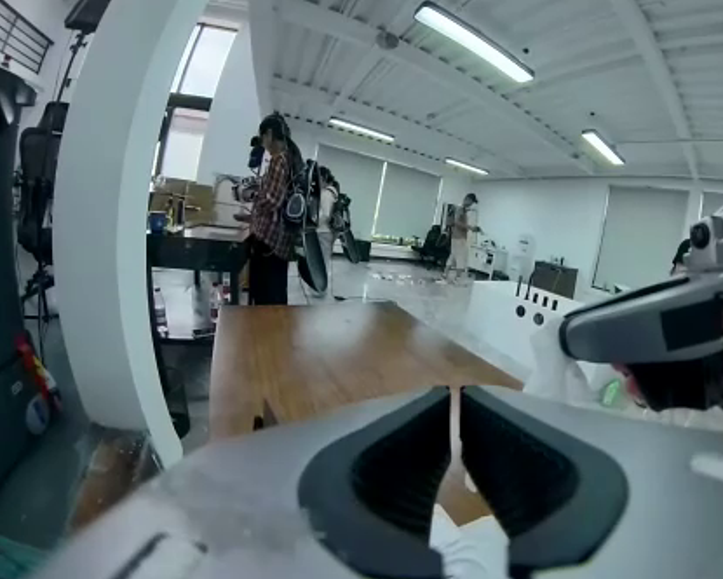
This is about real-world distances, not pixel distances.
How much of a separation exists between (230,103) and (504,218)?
5980 millimetres

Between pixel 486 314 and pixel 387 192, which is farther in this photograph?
pixel 387 192

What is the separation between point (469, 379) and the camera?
0.550m

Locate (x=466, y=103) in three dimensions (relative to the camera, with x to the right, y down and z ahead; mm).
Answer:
(1247, -2462, 2756)

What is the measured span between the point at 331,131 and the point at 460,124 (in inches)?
98.89

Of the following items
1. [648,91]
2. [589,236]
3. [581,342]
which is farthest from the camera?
[589,236]

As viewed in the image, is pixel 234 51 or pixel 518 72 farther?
pixel 234 51

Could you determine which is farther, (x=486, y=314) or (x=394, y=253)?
(x=394, y=253)

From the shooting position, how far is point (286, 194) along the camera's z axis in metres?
1.567

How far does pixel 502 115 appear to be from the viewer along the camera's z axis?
94.45 inches

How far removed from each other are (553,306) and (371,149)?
4.299 m

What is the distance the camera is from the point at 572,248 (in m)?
3.603

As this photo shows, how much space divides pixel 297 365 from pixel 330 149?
5.072m

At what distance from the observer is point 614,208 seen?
290.4 centimetres

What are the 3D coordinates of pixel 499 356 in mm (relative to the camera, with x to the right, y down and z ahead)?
(1195, 643, 2138)

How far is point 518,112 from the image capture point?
2379 millimetres

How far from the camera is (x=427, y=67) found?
2001mm

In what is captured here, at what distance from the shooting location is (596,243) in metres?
3.205

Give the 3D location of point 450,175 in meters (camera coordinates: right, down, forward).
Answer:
(1.571, -2.126, 4.386)

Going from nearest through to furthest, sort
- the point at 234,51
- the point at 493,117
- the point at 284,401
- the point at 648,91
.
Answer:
1. the point at 284,401
2. the point at 648,91
3. the point at 493,117
4. the point at 234,51

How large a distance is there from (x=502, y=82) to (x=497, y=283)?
226.2cm

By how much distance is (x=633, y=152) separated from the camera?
6.810 feet

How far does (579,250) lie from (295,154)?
459.3 cm
